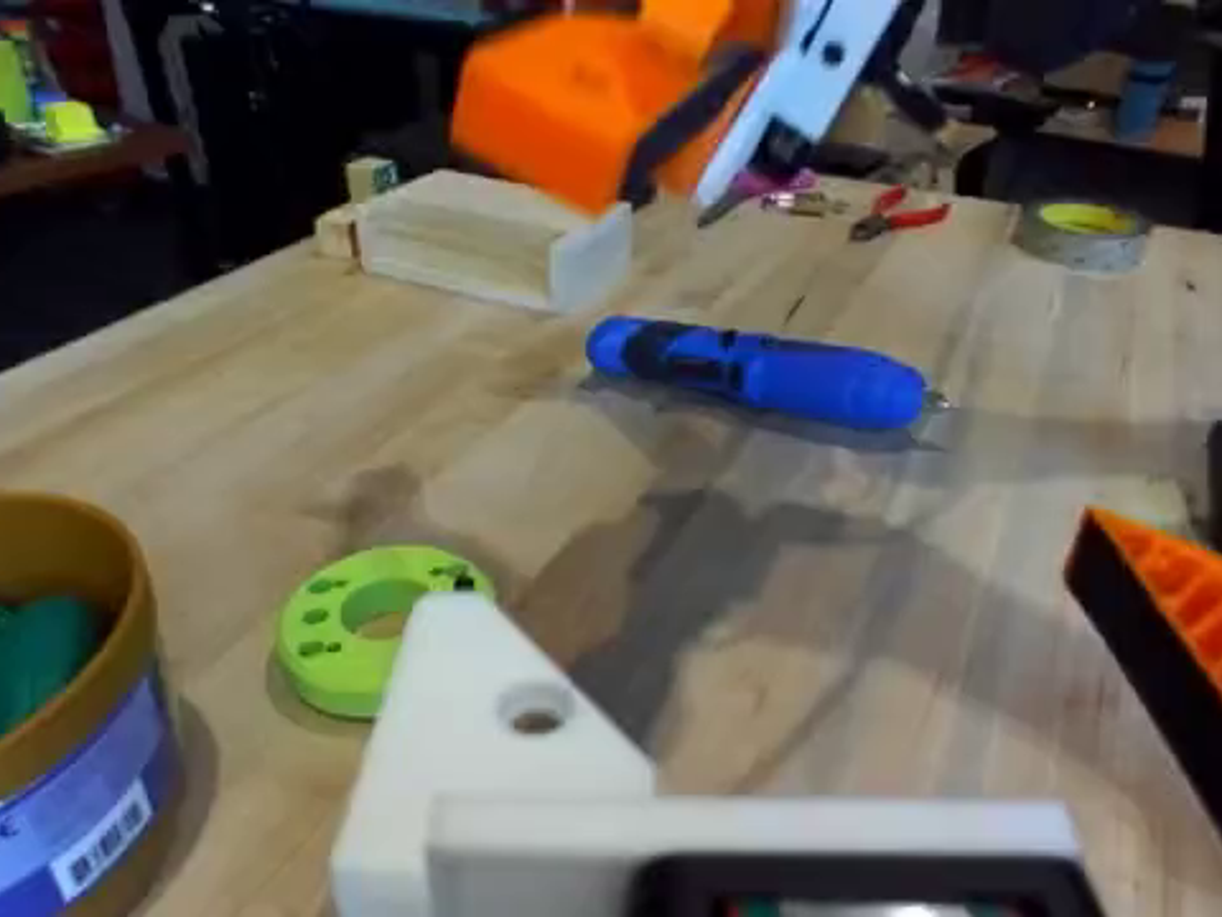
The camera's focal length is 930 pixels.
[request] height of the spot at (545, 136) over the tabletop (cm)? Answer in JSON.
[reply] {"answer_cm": 23.4}
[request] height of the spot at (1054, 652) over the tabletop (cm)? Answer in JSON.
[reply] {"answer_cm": 0.0}
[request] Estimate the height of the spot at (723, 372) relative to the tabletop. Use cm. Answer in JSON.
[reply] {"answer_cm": 2.7}
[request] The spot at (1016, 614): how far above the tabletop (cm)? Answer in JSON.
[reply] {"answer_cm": 0.0}
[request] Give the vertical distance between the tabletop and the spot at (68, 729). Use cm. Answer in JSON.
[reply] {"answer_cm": 9.0}
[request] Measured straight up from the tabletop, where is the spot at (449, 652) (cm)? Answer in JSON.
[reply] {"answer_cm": 20.1}
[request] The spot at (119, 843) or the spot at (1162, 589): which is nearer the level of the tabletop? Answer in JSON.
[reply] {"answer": "spot at (119, 843)"}
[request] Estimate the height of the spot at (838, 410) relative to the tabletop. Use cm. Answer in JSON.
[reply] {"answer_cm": 1.9}
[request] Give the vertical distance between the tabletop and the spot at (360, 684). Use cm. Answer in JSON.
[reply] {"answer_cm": 1.9}
